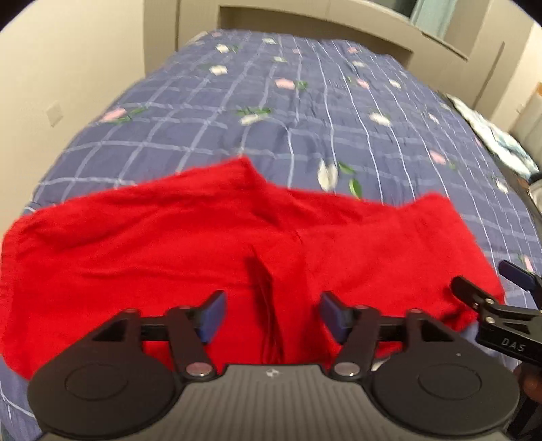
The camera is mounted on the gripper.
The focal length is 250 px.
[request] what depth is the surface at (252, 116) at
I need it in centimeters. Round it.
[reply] 36cm
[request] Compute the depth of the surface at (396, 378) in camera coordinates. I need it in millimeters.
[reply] 52mm
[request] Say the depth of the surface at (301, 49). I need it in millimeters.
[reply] 764mm
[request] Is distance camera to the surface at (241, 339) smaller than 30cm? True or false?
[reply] true
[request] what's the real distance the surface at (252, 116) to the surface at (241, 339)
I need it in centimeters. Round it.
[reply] 33cm
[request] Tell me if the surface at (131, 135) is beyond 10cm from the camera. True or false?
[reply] true
